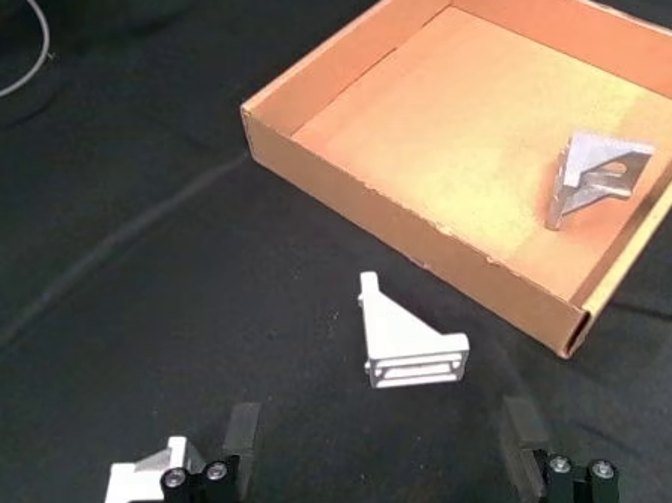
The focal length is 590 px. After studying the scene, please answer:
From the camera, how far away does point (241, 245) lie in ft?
1.009

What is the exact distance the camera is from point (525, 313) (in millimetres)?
263

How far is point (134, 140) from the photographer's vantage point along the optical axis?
0.354 metres

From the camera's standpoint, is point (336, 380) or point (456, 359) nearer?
point (456, 359)

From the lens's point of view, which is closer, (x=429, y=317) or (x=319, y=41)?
(x=429, y=317)

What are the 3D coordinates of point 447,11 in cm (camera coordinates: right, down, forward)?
(8.0, -17.3, 41.5)

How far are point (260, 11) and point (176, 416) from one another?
0.301 meters

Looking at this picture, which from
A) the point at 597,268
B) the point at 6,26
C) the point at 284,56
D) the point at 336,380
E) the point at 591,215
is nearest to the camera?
the point at 336,380

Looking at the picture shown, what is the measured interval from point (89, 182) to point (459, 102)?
0.224 meters

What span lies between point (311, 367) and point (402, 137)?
0.150 meters

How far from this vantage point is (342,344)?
27.4cm

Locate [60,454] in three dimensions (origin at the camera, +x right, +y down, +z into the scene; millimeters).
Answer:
(-115, 85, 251)

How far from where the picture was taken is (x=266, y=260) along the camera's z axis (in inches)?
11.87

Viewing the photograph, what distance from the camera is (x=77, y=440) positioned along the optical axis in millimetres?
254

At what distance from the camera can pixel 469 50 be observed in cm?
38.9

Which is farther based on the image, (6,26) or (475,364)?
(6,26)

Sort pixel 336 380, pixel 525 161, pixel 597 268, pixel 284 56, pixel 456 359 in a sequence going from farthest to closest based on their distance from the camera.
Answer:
1. pixel 284 56
2. pixel 525 161
3. pixel 597 268
4. pixel 336 380
5. pixel 456 359

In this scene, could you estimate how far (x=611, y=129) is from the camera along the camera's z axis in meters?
0.345

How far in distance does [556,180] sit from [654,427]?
12.6cm

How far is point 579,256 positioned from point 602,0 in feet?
0.773

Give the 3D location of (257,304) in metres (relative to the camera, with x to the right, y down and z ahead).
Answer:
(-0.038, 0.025, 0.287)

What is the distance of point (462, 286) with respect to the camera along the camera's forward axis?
0.283m

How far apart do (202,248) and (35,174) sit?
118 mm
